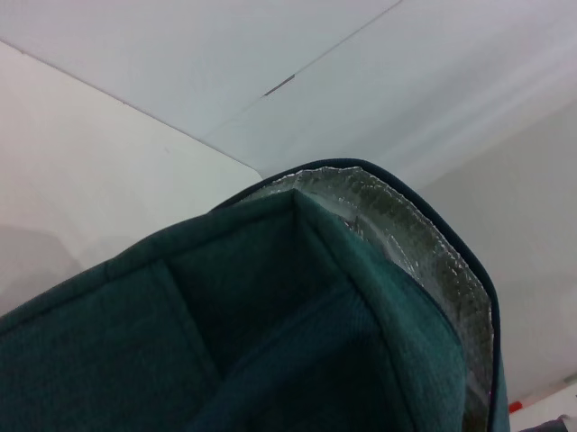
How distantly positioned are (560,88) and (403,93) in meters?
0.676

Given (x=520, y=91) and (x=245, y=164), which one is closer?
(x=245, y=164)

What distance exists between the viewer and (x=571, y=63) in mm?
1158

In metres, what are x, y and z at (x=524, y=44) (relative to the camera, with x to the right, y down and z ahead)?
(0.401, -0.290, 0.920)

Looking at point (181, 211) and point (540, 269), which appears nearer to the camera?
point (181, 211)

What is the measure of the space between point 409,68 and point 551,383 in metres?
1.242

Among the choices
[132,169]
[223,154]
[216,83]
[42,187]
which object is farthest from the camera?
[223,154]

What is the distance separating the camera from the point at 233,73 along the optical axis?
58.8 centimetres

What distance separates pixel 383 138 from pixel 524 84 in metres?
0.348

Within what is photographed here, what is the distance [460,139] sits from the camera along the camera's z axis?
4.365 ft

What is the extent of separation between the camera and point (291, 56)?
608 mm

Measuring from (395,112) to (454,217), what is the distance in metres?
0.839

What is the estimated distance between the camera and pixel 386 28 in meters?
0.651

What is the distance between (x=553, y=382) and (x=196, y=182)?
143.3 cm

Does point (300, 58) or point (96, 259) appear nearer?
point (96, 259)

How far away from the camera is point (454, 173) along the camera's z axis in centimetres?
168.0

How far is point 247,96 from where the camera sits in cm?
64.8

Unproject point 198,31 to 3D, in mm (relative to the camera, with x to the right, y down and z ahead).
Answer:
(-75, -169, 496)

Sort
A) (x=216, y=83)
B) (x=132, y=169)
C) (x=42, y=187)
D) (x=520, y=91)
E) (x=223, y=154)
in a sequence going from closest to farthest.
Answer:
(x=42, y=187), (x=132, y=169), (x=216, y=83), (x=223, y=154), (x=520, y=91)

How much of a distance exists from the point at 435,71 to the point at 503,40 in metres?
0.120

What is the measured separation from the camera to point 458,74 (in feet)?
2.963

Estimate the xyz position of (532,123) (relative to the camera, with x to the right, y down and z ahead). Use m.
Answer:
(0.723, -0.275, 1.606)

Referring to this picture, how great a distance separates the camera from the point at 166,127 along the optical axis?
62.3 cm
